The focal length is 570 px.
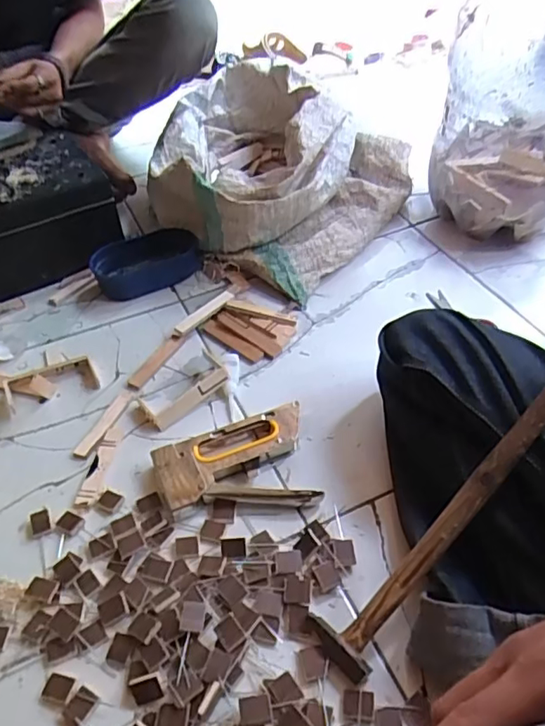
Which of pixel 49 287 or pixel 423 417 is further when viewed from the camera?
pixel 49 287

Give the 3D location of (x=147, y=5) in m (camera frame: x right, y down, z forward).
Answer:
(-0.191, -0.547, 0.867)

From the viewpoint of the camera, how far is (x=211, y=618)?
1.616 feet

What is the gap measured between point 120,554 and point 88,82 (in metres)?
0.756

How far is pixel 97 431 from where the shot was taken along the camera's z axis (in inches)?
25.35

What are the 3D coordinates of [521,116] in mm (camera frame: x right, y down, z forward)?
(330, -327, 750)

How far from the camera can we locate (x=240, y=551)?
20.90 inches

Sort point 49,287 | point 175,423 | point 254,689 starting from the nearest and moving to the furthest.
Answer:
point 254,689 → point 175,423 → point 49,287

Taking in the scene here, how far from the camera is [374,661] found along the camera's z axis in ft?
1.536

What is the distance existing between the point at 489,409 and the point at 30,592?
0.443 m

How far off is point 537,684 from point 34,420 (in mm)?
579

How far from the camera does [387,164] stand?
3.098ft

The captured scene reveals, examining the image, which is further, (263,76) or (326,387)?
(263,76)

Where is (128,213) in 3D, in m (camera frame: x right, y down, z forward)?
(-0.254, -0.264, 0.996)

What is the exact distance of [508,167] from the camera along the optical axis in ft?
2.597

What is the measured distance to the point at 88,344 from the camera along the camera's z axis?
74.4 centimetres

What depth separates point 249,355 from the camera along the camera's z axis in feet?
2.387

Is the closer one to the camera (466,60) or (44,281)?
(466,60)

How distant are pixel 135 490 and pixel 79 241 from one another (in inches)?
15.91

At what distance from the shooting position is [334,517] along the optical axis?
56.2 centimetres

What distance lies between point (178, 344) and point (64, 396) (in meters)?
0.154

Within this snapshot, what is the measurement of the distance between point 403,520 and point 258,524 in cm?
14.1

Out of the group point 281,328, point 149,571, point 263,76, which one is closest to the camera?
point 149,571
